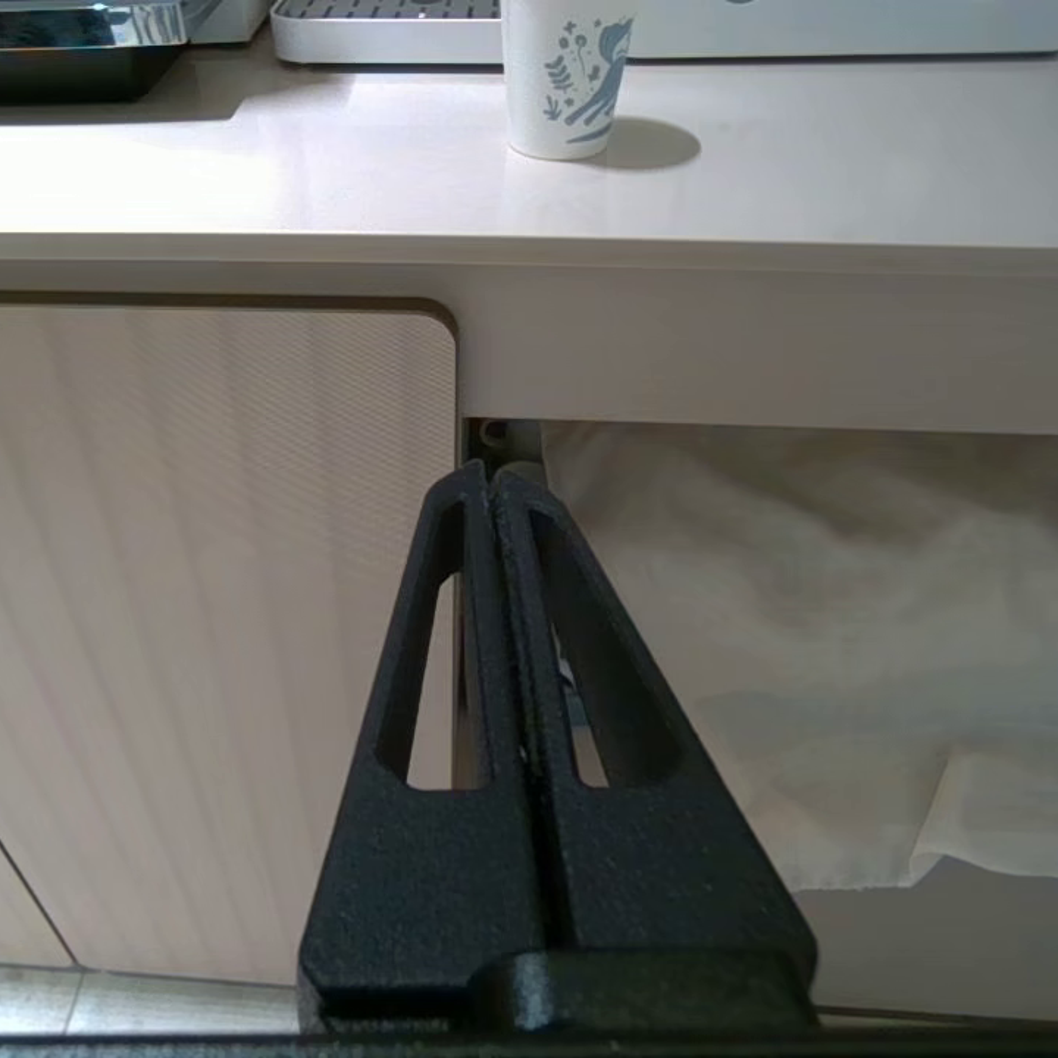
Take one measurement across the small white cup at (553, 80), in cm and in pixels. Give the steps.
True size ≈ 5.5 cm
Endpoints: (506, 80), (620, 80)
Size in the image = 620 - 506 = 114 px
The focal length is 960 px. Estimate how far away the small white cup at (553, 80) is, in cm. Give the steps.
Depth = focal length × true size / size in the image = 960 × 5.5 / 114 = 46.3 cm
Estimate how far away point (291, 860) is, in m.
0.819
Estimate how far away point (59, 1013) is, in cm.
103.0
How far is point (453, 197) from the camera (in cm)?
45.4
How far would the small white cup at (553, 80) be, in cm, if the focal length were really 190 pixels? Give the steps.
Depth = focal length × true size / size in the image = 190 × 5.5 / 114 = 9.2 cm
